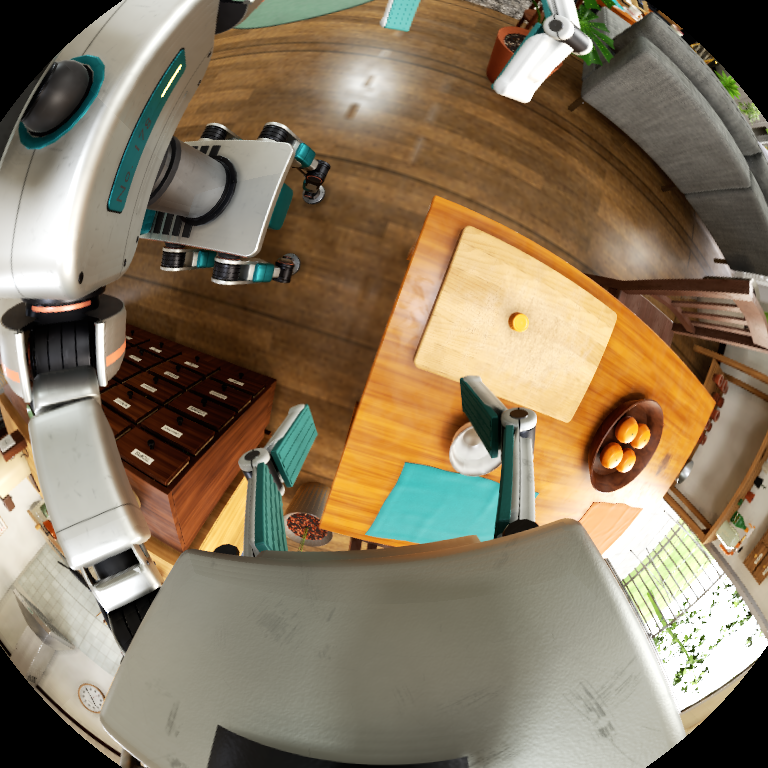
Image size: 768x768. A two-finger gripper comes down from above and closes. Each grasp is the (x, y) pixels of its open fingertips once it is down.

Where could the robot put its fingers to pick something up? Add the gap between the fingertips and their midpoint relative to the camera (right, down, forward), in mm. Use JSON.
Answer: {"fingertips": [[512, 335], [520, 306]], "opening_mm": 51, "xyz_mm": [219, -104, 420]}

